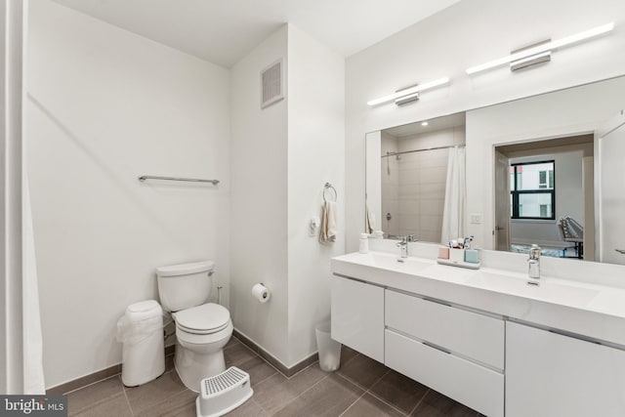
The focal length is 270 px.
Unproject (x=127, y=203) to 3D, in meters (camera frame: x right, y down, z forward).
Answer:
(-1.44, -0.04, 2.06)

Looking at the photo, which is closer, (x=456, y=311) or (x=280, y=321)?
(x=456, y=311)

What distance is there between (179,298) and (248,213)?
87 centimetres

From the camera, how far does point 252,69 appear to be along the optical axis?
7.60 feet

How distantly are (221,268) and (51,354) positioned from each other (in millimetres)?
1233

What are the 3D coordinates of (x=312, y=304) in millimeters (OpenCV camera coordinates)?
(-4, 768, 2129)

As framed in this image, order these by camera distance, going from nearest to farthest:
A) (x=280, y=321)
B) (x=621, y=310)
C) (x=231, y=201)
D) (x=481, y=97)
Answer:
(x=621, y=310) < (x=481, y=97) < (x=280, y=321) < (x=231, y=201)

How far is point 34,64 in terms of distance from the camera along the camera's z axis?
5.56 feet

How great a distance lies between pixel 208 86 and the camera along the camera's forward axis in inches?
98.3

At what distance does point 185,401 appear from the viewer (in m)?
1.70

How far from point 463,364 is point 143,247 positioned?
2.31 metres

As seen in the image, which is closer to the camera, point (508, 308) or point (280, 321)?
point (508, 308)

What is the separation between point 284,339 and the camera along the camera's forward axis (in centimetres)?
200

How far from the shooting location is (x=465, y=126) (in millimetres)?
1794

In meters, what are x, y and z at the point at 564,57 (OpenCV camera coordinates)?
(1.36, -0.82, 1.43)

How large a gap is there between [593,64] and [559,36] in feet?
0.77

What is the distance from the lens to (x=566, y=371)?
3.53 feet

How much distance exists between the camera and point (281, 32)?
2.01m

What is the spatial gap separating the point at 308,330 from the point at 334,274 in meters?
0.53

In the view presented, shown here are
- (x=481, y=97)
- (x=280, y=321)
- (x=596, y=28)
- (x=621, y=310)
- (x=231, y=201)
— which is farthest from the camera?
(x=231, y=201)

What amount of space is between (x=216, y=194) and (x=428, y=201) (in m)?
1.88

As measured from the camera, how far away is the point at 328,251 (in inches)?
90.0

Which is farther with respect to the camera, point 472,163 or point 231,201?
point 231,201
